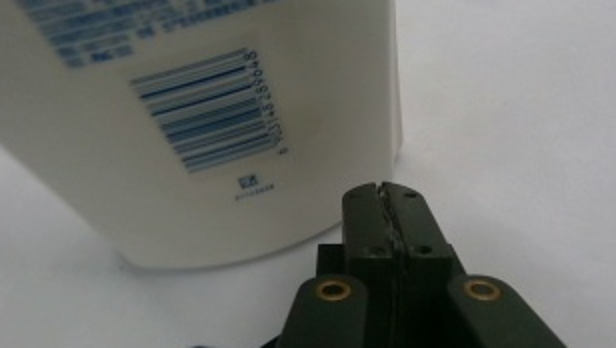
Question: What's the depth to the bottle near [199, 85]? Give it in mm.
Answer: about 84 mm

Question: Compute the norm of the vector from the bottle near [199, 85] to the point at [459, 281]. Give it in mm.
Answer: about 59 mm

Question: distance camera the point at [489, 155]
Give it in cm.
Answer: about 14.7 cm

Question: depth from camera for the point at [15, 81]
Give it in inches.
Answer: about 3.0 in

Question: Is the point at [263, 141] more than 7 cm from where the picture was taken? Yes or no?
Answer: yes

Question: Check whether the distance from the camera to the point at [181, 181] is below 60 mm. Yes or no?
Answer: no

